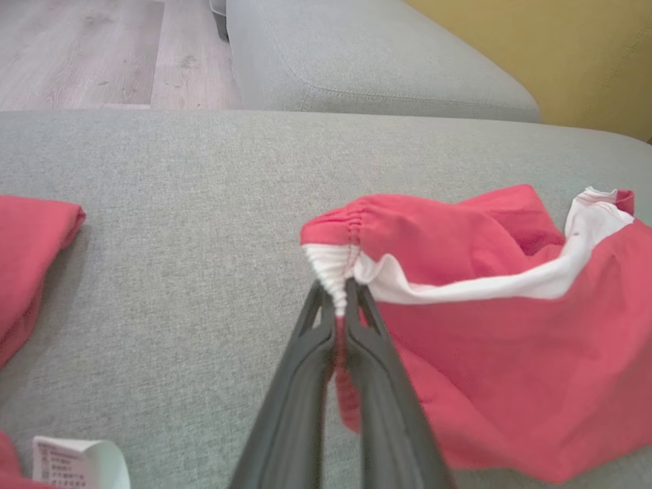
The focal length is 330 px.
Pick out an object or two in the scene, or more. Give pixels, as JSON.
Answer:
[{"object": "waistband", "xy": [330, 260]}]

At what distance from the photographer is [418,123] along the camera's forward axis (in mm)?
369

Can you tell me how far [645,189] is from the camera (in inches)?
13.95

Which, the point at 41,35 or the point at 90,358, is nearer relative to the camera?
the point at 90,358

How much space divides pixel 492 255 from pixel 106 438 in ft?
0.582

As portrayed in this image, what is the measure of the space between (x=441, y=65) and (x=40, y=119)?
0.612 meters

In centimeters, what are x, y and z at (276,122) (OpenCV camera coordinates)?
(-4.7, -11.4, 31.9)

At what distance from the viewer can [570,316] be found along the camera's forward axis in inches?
5.90

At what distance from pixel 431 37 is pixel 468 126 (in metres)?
0.486

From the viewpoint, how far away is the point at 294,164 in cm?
27.2

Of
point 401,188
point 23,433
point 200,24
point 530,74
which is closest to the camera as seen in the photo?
point 23,433

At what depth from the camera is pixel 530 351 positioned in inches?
5.67

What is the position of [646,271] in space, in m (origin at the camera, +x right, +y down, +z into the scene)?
(0.186, 0.015, 0.179)

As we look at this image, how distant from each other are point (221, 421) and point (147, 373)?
4.1 cm

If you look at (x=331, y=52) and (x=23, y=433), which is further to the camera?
(x=331, y=52)

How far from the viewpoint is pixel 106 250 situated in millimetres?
190

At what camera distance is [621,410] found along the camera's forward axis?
0.150m

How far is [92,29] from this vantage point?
1.383 meters
